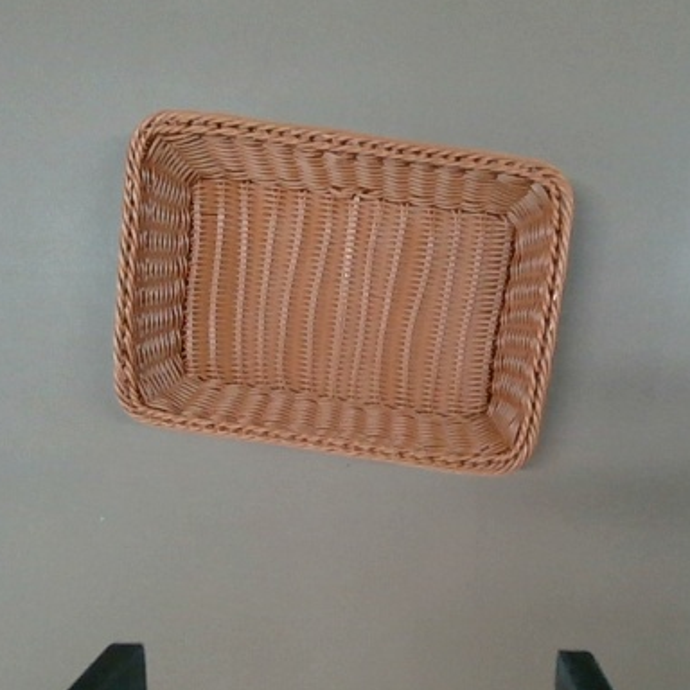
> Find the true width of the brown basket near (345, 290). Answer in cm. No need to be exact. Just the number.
24
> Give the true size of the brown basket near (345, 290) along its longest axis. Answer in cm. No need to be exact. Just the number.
35
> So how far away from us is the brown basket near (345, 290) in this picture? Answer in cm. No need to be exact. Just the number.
60
